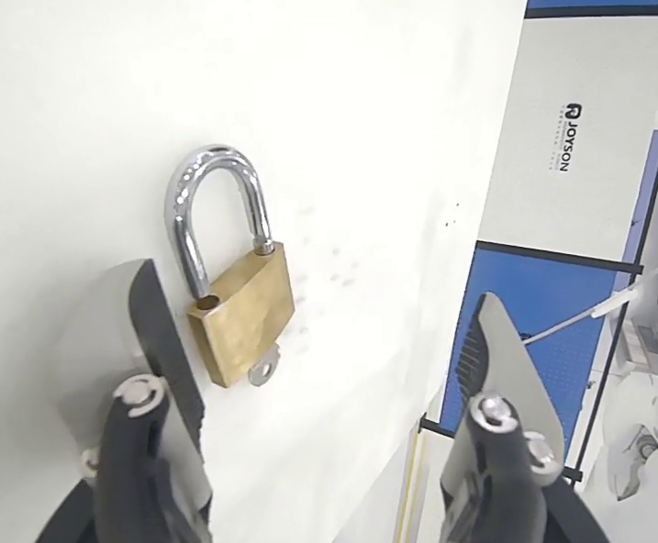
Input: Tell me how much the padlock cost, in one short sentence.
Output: The photo doesn't show what the padlock cost, so I can't tell.
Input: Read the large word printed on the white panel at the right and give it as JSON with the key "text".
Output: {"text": "JOYSON"}
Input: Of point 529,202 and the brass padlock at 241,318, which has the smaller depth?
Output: The brass padlock at 241,318
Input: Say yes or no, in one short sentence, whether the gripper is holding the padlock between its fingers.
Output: No, the padlock is lying on the white surface between the open fingers.
